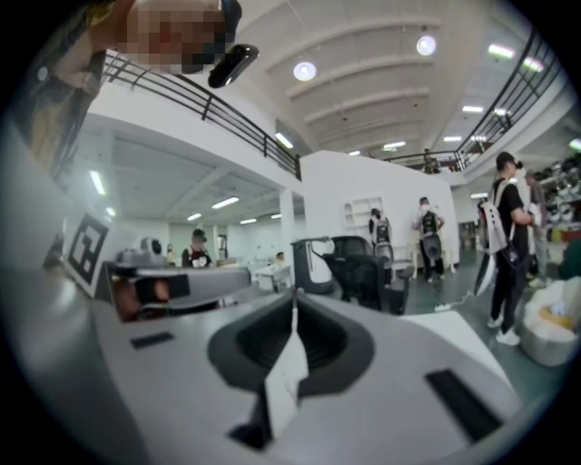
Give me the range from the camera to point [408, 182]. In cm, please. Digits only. 250
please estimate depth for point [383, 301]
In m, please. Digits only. 0.79
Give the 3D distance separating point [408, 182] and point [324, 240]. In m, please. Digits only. 2.41
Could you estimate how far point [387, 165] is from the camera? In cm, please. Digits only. 273
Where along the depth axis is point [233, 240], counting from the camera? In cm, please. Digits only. 613
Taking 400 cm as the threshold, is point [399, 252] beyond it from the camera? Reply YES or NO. NO
